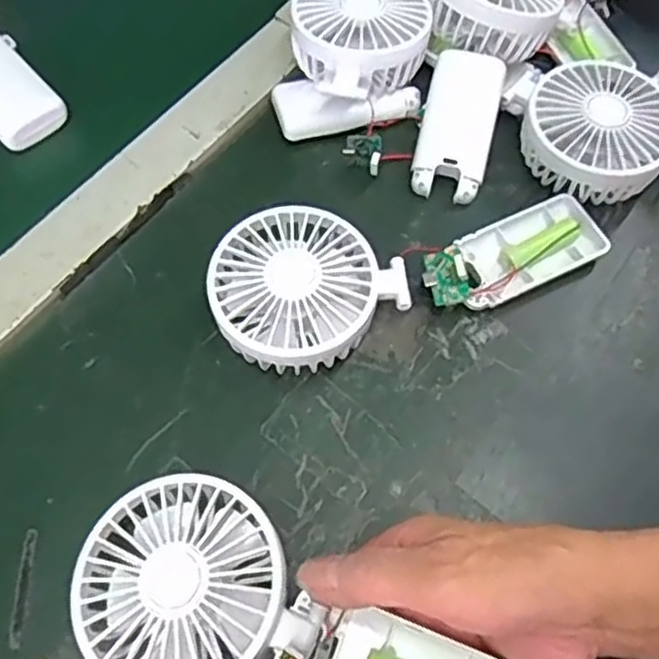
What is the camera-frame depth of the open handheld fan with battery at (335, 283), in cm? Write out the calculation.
Edge pixels: (218, 329), (574, 199)
Real size across the line of sight: about 21.3 cm
Size in pixels = sqrt((574 - 218)^2 + (329 - 199)^2) = 379 px
Focal length: about 720 px
Depth = focal length * real size / size in pixels = 720 * 21.3 / 379 = 40.5 cm
